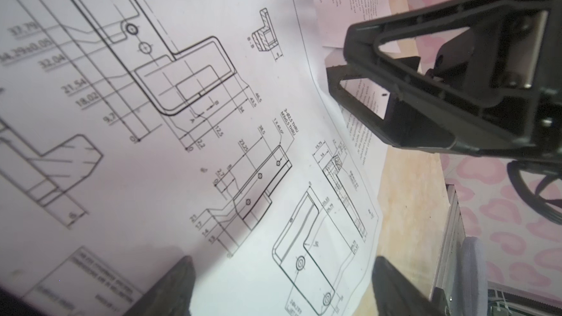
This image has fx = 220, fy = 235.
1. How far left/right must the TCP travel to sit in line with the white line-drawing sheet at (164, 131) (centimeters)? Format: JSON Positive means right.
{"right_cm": -4.9}
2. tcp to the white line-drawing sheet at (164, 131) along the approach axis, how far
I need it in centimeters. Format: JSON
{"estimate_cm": 2.5}
